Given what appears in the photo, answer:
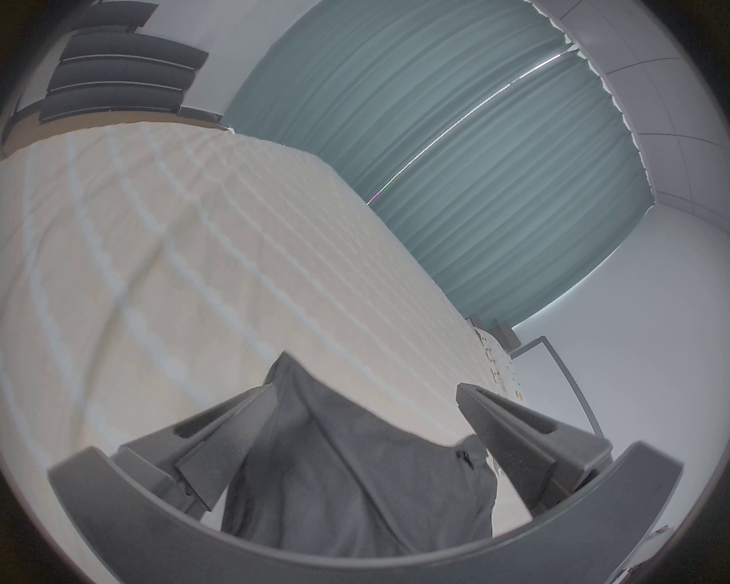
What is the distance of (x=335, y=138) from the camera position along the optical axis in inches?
47.46

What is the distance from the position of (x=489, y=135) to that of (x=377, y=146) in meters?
0.797

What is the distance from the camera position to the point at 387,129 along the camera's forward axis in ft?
3.677

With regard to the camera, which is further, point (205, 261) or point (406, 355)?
point (406, 355)

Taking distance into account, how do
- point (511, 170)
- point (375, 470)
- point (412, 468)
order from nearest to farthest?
point (375, 470)
point (412, 468)
point (511, 170)

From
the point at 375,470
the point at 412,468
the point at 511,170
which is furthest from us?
the point at 511,170

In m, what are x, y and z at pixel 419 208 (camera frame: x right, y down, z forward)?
(0.412, -0.610, 1.343)

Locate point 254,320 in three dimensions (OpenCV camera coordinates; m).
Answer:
(-0.121, 0.032, 0.203)

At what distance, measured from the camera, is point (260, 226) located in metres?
0.298

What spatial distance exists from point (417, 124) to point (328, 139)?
0.645 meters

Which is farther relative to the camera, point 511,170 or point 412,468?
point 511,170

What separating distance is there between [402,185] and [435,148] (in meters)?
0.353

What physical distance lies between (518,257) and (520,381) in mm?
975

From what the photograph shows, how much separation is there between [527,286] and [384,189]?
1486 mm

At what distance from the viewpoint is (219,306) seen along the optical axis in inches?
7.01

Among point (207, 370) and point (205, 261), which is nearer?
point (207, 370)

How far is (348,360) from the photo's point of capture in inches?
10.85

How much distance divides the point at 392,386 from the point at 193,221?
38.3 centimetres

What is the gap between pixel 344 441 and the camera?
0.182 m

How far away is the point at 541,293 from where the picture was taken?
1.437 metres

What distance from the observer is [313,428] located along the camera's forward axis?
0.171 meters

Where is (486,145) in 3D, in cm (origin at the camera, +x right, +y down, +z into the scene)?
(85.1, -101.8, 103.1)

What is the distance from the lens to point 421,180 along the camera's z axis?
1249 millimetres
